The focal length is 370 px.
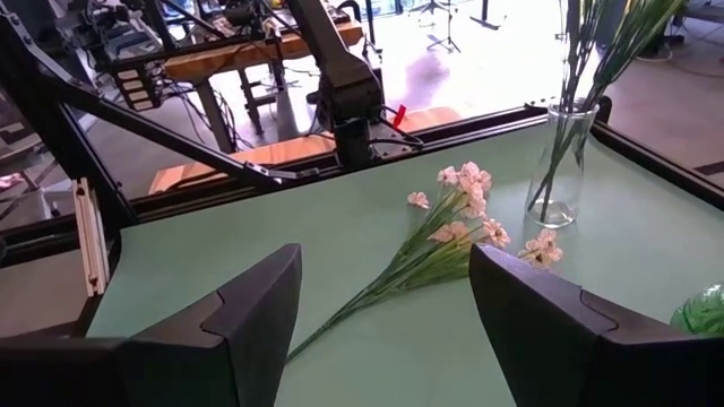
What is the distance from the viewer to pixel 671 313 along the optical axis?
0.324 meters

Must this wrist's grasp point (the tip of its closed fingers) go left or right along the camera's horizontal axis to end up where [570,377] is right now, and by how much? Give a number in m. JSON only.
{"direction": "right", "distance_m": 0.028}

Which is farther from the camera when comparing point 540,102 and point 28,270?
point 540,102

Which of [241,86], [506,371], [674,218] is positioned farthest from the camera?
[241,86]

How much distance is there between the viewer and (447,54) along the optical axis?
3650 mm

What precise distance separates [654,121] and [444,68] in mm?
1718

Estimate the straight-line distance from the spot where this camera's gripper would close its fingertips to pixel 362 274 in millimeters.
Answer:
310

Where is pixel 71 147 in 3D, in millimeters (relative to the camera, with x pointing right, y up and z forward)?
(-358, 66, 452)

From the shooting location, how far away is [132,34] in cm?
160.4

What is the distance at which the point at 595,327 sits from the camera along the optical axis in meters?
0.062

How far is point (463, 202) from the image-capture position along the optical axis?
453 mm

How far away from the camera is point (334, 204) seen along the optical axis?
0.513 m

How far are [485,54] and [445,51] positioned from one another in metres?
0.434

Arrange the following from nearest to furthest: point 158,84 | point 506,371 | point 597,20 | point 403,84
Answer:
1. point 506,371
2. point 597,20
3. point 158,84
4. point 403,84

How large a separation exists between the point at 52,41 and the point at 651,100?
3232 mm

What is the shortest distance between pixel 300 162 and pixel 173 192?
0.205 m

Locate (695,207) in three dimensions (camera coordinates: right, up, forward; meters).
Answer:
(0.389, -0.008, 0.423)

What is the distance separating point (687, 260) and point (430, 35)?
4211mm

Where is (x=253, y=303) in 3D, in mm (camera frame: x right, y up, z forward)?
(-20, -19, 68)

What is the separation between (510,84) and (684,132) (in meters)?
1.188

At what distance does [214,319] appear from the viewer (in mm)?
62

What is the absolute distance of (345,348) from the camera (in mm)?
342

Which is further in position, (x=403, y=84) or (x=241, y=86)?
(x=403, y=84)

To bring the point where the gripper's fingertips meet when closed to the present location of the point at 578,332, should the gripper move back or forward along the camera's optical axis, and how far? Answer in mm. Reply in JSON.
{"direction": "back", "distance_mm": 45}

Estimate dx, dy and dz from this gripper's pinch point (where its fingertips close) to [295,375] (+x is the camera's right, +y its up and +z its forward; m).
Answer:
(-0.068, -0.139, 0.219)

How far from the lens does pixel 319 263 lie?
0.434 m

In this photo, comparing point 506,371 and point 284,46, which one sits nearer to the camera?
point 506,371
